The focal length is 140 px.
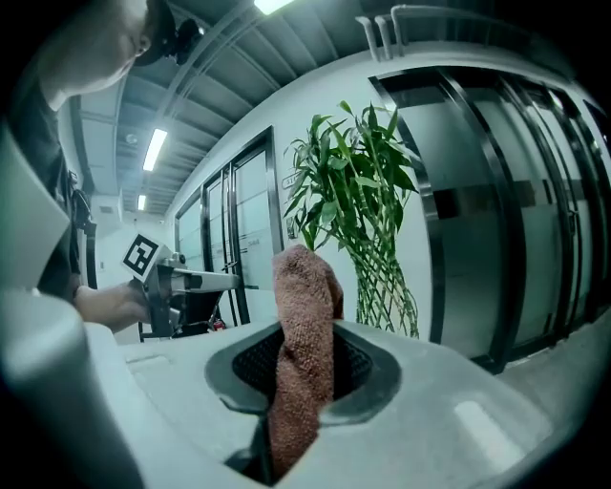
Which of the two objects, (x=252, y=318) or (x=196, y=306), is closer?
(x=196, y=306)

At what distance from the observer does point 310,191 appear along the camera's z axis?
54.3 cm

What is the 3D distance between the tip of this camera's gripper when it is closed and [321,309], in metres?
0.04

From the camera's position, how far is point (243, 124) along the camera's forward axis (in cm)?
165.0

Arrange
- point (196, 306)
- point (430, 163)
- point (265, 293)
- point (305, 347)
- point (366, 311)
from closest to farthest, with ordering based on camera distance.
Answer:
point (305, 347)
point (196, 306)
point (366, 311)
point (430, 163)
point (265, 293)

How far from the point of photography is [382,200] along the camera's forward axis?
0.50m

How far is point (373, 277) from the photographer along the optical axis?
0.54m

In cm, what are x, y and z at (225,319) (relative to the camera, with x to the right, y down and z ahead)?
(-127.6, 114.9, 194.0)

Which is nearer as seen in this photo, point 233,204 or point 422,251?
point 422,251

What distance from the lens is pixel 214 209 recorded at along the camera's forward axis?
2020mm

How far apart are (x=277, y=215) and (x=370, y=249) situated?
1000 mm

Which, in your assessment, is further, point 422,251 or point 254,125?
point 254,125

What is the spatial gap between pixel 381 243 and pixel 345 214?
18.0cm

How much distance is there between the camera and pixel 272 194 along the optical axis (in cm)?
135.7

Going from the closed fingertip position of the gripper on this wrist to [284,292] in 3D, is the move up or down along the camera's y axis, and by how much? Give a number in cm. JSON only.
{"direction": "up", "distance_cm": 2.5}

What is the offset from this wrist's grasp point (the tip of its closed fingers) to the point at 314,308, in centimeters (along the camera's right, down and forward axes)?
(1.1, -1.8, -2.9)

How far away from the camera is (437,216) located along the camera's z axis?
704 mm

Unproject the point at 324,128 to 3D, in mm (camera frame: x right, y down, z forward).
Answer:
(142, -1010, 1040)

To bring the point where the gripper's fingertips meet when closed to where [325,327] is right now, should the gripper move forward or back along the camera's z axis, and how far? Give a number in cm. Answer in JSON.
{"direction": "back", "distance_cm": 3.2}

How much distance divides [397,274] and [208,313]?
0.64m

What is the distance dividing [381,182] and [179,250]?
14.099 feet

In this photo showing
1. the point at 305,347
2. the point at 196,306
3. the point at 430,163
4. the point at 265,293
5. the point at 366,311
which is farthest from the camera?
the point at 265,293

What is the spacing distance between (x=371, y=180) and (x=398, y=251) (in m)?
0.63

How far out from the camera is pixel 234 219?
1721 mm

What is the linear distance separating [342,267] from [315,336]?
3.214 ft

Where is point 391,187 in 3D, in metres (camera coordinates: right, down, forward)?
(0.315, -0.218, 0.476)

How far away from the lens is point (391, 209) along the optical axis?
50.0cm
